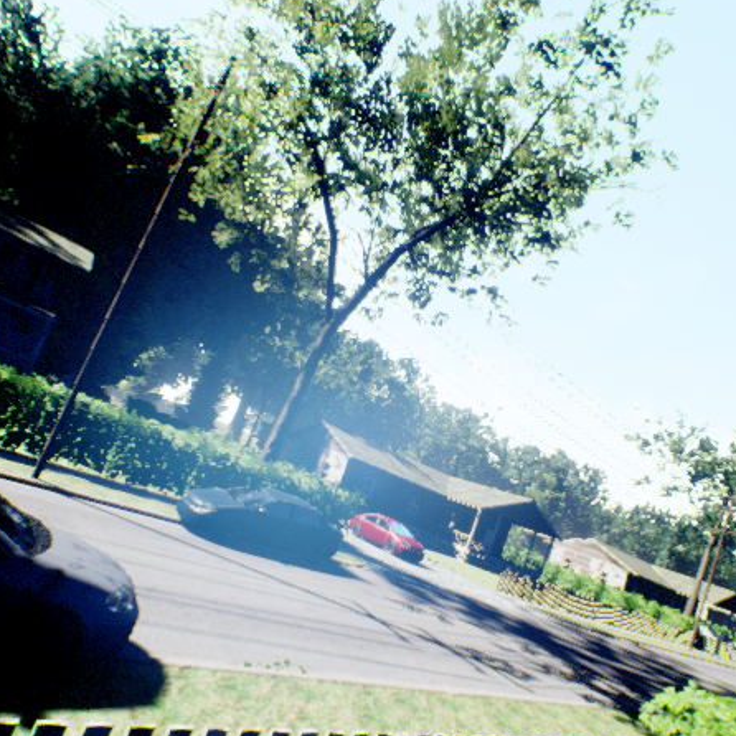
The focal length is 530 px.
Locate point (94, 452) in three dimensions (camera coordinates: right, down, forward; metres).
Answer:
(-8.34, 2.73, 16.66)

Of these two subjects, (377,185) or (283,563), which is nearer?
(283,563)

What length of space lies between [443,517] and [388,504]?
6.18 meters

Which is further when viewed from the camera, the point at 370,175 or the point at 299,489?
the point at 370,175

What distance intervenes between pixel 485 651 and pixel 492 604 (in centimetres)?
948

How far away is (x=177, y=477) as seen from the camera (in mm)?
17925

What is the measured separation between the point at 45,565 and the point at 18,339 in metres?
32.2

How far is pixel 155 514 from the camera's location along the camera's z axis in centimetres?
1422

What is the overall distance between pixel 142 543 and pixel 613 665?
52.5ft

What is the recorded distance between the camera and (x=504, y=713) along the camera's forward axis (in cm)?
794

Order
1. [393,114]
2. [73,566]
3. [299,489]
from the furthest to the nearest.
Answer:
1. [299,489]
2. [393,114]
3. [73,566]

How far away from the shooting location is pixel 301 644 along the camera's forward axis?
825 centimetres

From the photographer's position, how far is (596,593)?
45.8m

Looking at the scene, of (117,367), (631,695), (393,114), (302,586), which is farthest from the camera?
(117,367)

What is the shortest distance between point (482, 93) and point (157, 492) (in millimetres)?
16607

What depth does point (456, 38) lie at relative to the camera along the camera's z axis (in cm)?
1861

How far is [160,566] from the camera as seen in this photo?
980 cm

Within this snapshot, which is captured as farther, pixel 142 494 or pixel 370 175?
pixel 370 175

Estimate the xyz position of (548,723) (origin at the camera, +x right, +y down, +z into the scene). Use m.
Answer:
(3.09, 6.09, 8.20)

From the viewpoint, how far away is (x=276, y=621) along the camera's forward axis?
8.97 metres

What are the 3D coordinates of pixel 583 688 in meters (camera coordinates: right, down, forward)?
(5.40, 8.05, 12.05)

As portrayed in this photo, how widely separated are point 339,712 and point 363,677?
1.89m

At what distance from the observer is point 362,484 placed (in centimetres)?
4033
